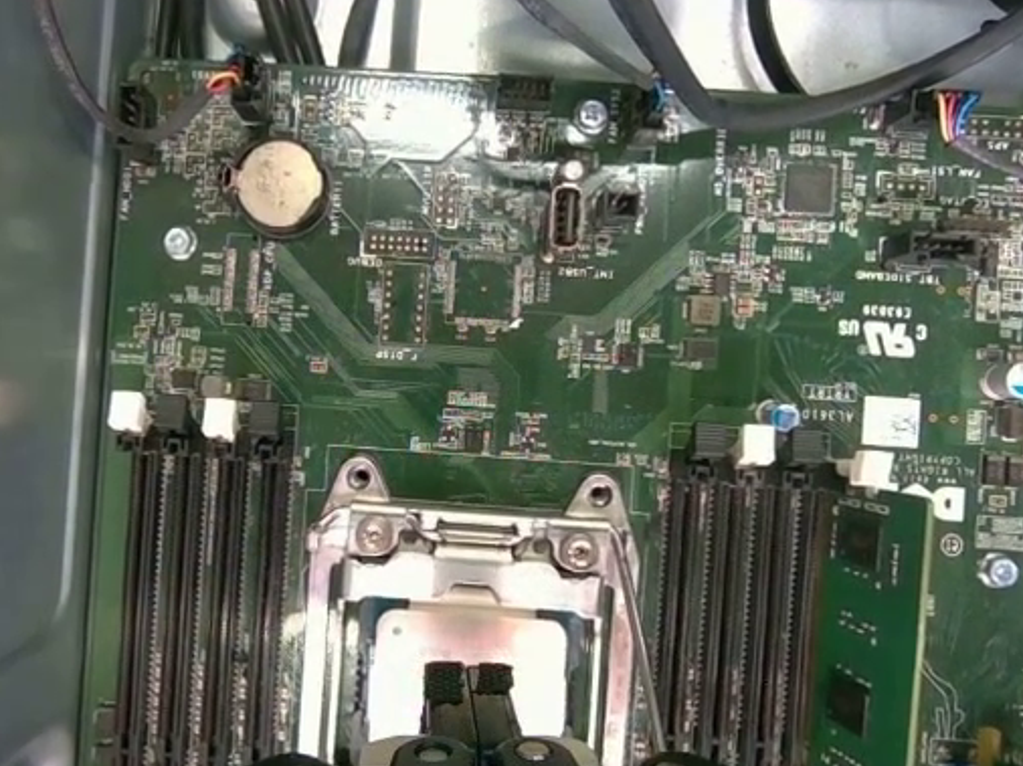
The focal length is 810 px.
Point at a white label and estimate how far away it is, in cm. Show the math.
Position in the image: (890, 419)
Edges: (862, 422), (918, 422)
Span in pixels = 918 - 862 = 56 px
Actual span ≈ 1.3 cm
Distance = focal length * actual span / span in pixels = 810 * 1.3 / 56 = 18.8 cm
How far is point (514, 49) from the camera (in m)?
0.20
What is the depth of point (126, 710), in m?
0.19
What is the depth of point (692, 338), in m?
0.18
